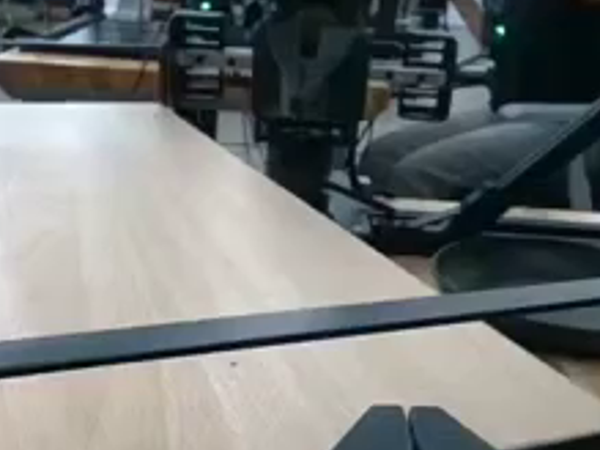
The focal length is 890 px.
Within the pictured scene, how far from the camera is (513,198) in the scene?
2.696 feet

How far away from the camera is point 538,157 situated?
798mm

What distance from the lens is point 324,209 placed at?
2.540ft

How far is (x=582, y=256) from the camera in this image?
0.81 m
